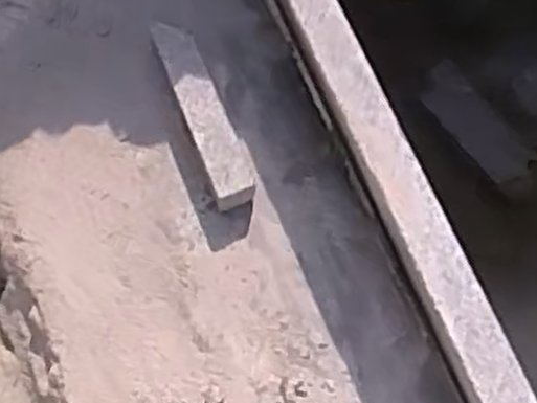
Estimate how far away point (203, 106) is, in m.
0.369
